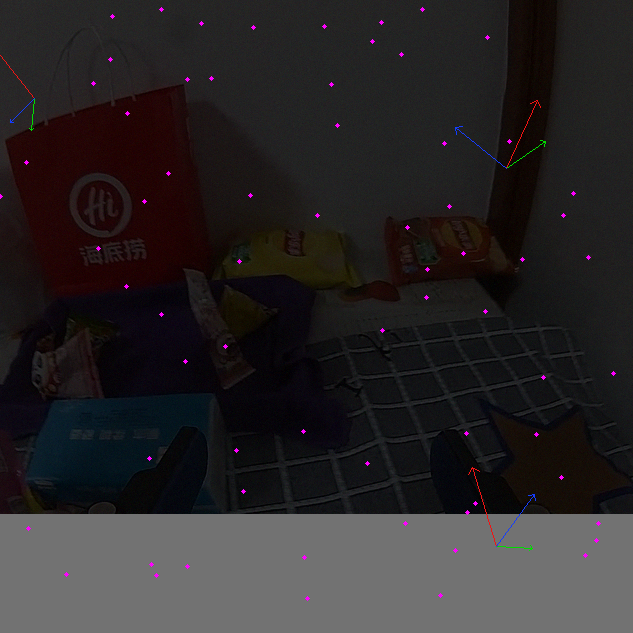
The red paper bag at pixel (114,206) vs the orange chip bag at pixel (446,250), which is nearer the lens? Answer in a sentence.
Of the orange chip bag at pixel (446,250) and the red paper bag at pixel (114,206), the one nearer the lens is the red paper bag.
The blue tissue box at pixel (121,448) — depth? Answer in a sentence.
Measured from the camera, the blue tissue box at pixel (121,448) is 0.230 m away.
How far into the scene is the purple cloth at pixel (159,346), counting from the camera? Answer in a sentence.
In camera coordinates, the purple cloth at pixel (159,346) has a depth of 0.413 m.
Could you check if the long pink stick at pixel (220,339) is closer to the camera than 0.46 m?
yes
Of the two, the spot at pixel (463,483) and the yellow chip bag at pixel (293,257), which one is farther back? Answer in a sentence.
Between the spot at pixel (463,483) and the yellow chip bag at pixel (293,257), the one lying at greater depth is the yellow chip bag at pixel (293,257).
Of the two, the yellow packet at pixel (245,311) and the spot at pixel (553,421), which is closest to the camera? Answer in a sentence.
When the yellow packet at pixel (245,311) and the spot at pixel (553,421) are compared by distance to the camera, the closer is the spot at pixel (553,421).
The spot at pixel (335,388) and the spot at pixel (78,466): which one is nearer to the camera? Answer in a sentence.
Of the spot at pixel (335,388) and the spot at pixel (78,466), the camera is closer to the spot at pixel (78,466).
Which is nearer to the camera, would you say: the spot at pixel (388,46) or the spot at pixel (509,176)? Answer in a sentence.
From the camera's viewpoint, the closer of the spot at pixel (388,46) and the spot at pixel (509,176) is the spot at pixel (388,46).
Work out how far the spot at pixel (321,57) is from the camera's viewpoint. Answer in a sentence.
Judging by eye, the spot at pixel (321,57) is 0.483 m from the camera.
